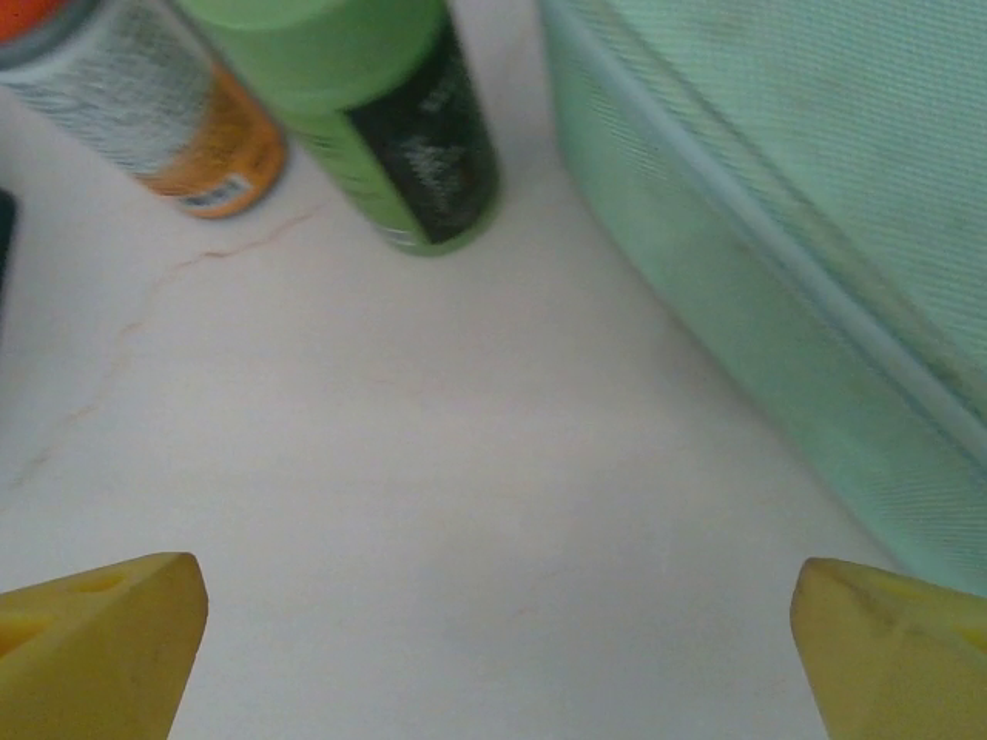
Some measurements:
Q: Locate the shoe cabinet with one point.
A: no shoe cabinet in view
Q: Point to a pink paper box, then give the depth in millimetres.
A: no pink paper box visible
Q: Figure out the three-component gripper-frame offset to the green bottle near (404, 130).
A: left: 22 millimetres / up: 60 millimetres / forward: 78 millimetres
